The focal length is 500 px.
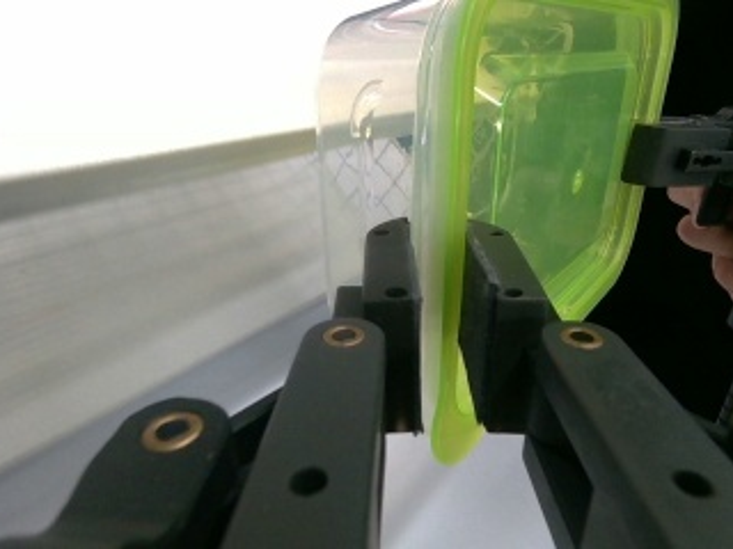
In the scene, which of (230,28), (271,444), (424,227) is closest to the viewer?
(271,444)

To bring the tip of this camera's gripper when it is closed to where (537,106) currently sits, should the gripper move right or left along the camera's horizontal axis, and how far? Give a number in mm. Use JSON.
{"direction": "right", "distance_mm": 45}

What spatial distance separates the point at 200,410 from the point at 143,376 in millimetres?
258

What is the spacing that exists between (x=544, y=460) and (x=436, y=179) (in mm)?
55

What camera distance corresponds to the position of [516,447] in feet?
1.372

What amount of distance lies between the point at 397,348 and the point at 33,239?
306 mm

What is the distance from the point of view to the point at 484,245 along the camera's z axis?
3.90 inches

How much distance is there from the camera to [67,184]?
1.122ft

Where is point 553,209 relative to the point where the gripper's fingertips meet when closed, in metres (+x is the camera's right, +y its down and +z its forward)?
(0.058, -0.028, 0.086)

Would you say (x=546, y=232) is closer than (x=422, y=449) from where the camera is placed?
Yes

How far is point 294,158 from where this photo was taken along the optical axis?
46.7 cm

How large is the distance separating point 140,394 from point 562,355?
27.6cm

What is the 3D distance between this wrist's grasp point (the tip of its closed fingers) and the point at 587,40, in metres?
0.124

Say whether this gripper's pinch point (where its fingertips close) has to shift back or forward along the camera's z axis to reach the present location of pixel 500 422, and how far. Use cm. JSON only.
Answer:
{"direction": "back", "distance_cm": 2.4}

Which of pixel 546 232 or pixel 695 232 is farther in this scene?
pixel 695 232

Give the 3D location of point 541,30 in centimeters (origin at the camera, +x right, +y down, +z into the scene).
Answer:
(6.0, -8.3, 16.5)

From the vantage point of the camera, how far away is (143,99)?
418mm

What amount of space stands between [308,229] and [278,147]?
0.096 metres

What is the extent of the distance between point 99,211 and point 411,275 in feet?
1.028

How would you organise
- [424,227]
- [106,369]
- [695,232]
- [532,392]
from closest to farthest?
[532,392]
[424,227]
[695,232]
[106,369]

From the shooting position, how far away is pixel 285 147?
469 mm

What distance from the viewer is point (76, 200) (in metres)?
0.338

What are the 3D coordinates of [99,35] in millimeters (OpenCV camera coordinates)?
(-224, -202, 432)

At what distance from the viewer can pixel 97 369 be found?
28.5 cm

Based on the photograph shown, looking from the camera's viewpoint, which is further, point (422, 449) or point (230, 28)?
point (230, 28)

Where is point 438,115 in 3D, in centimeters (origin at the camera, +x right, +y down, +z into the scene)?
(1.4, -3.1, 9.5)

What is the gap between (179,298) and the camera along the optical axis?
332 mm
